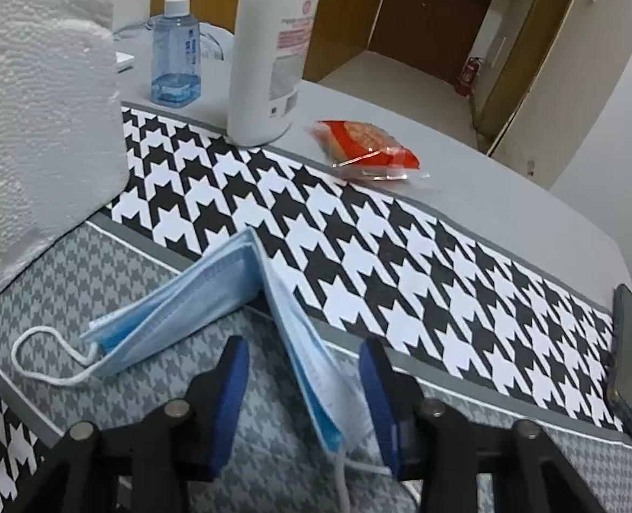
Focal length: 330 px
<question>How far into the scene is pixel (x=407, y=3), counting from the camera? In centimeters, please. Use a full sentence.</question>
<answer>Measured from the camera, pixel (x=407, y=3) is 258.5 centimeters away.</answer>
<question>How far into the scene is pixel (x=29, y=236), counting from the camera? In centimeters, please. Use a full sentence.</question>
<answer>Measured from the camera, pixel (x=29, y=236) is 13.1 centimeters away.</answer>
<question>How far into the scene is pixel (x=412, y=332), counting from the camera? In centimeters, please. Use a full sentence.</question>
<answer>Measured from the camera, pixel (x=412, y=332) is 17.1 centimeters away.</answer>
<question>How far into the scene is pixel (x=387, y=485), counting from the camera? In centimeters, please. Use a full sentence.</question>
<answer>Measured from the camera, pixel (x=387, y=485) is 11.9 centimeters away.</answer>
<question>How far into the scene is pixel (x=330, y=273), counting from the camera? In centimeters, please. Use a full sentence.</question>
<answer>Measured from the camera, pixel (x=330, y=273) is 18.6 centimeters away.</answer>
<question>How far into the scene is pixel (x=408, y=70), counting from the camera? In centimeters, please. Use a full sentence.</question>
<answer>Measured from the camera, pixel (x=408, y=70) is 297.5 centimeters away.</answer>
